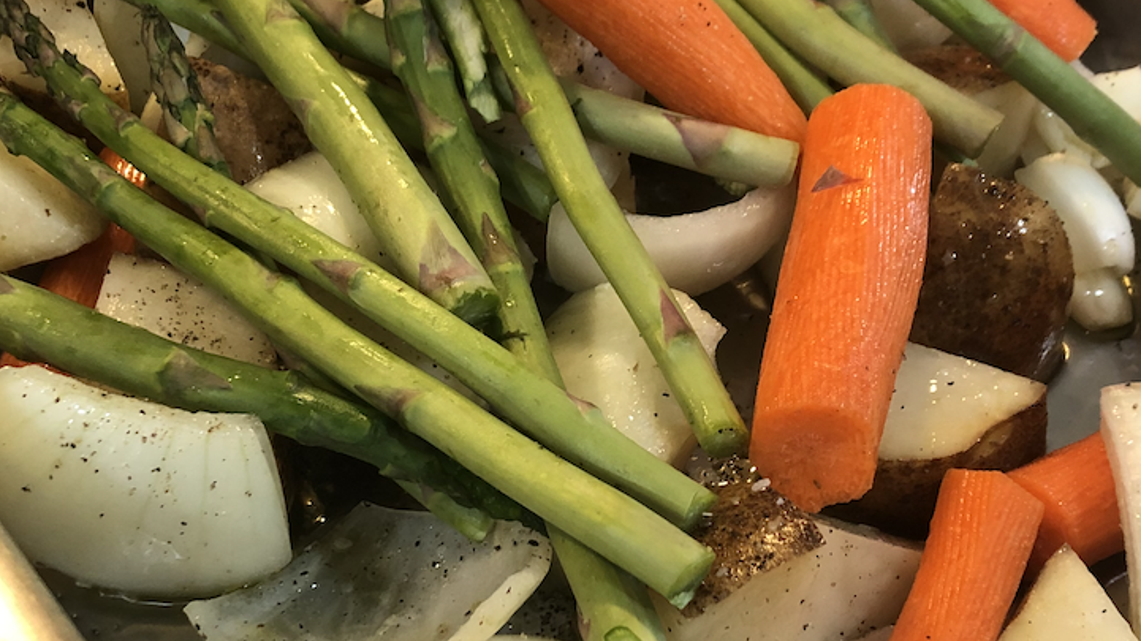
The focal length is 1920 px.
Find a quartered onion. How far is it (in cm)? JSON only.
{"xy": [375, 608], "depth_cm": 28.1}
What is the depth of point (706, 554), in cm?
26.3
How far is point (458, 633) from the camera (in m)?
0.27
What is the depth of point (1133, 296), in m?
0.34
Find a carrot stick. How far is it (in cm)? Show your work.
Pixel: (844, 296)
Endpoints: (804, 507), (883, 91)
Apparent span = sqrt((883 - 804)^2 + (507 - 91)^2) = 423 px
Real span: about 6.3 cm
Distance = focal length * real span / apparent span = 1920 * 6.3 / 423 = 28.6 cm
